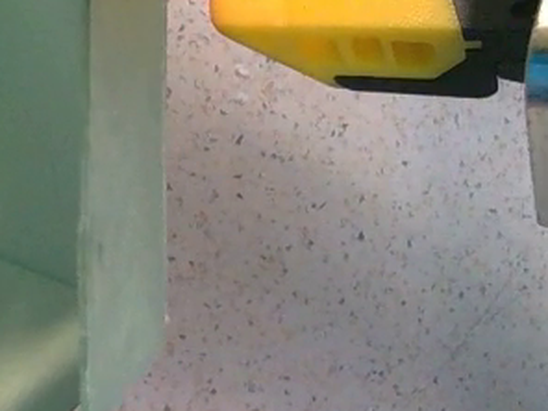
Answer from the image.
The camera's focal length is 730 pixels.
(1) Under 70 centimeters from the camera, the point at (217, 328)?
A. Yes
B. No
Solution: A
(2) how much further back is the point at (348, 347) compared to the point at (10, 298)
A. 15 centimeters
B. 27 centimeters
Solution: A
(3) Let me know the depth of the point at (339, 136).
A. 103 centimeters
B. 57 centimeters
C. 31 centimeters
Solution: C
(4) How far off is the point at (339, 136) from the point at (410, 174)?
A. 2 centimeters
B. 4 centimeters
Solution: B
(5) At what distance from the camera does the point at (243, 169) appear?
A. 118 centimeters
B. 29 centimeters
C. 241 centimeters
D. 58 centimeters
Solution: B
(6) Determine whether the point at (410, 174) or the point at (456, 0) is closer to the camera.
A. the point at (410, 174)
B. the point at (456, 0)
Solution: B
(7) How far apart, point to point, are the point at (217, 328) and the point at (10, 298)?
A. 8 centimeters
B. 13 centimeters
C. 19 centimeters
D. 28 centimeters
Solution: B
